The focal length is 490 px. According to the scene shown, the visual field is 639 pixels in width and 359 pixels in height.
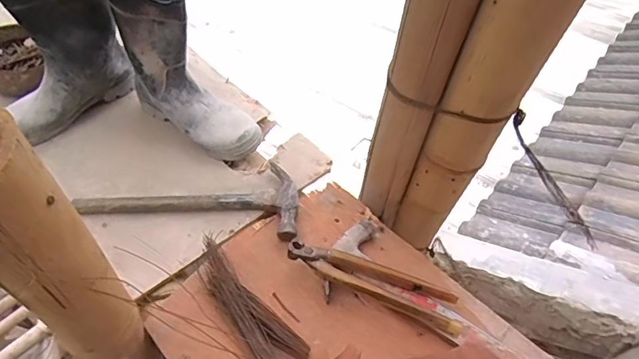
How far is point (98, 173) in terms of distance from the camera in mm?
770

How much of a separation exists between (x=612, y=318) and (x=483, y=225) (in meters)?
0.567

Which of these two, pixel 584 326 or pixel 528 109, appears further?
pixel 528 109

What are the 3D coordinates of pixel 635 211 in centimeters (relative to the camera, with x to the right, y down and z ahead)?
(100.9, 10.3, 156.1)

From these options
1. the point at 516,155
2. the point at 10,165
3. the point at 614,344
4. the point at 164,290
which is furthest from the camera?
the point at 516,155

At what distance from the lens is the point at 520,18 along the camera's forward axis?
44.3cm

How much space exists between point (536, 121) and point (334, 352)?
82.44 inches

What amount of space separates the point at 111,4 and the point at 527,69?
0.534m

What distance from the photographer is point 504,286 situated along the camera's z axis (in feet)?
4.714

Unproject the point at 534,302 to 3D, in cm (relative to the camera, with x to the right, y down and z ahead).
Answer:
(60.6, 34.6, 137.6)

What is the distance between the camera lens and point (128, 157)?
2.611 ft

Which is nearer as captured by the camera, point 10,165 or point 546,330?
point 10,165

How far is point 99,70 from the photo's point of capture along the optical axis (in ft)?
2.635

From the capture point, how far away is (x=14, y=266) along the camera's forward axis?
37.7 cm

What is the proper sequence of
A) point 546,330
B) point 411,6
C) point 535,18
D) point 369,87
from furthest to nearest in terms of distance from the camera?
point 369,87 → point 546,330 → point 411,6 → point 535,18

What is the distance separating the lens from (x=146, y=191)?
2.472 feet

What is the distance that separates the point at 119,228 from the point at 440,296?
446 millimetres

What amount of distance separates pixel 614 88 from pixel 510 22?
199.2cm

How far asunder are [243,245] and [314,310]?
13.2cm

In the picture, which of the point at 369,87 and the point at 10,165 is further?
the point at 369,87

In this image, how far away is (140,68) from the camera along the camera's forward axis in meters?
0.731

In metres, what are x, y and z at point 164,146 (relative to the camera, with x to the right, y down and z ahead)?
(-0.255, -0.054, 0.803)

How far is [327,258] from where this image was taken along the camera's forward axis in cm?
62.2
